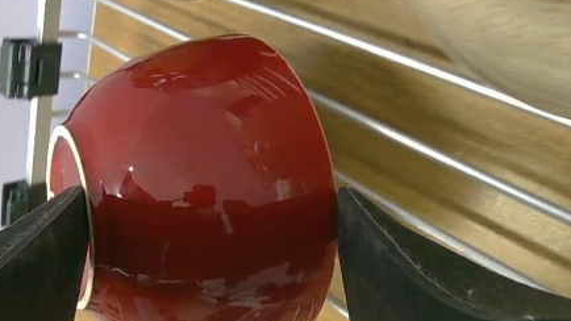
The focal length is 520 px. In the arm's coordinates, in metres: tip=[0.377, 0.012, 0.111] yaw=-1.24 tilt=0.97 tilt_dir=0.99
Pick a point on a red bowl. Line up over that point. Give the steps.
Red bowl: at (196, 150)
Where the gripper would land: (214, 201)
Offset right in the image ~ 0.007 m, ignoring height (the point only appears left of the landing spot because of the viewpoint)
Offset up in the image ~ 0.019 m
Image right, in the arm's axes = (cos(yaw), sin(yaw)) = (cos(-1.24), sin(-1.24)) = (0.325, -0.946)
Image up, in the arm's axes = (-sin(yaw), cos(yaw)) = (0.946, 0.325)
Move = offset right * image right + offset up * image up = 0.007 * (0.325, -0.946) + 0.019 * (0.946, 0.325) = (0.020, 0.000) m
New position = tip + move = (0.377, 0.012) + (0.020, 0.000) = (0.397, 0.012) m
Length of the move = sqrt(0.020**2 + 0.000**2) = 0.02000 m
Lined up before moving (within 0.02 m)? 0.02000 >= 0.02, so no
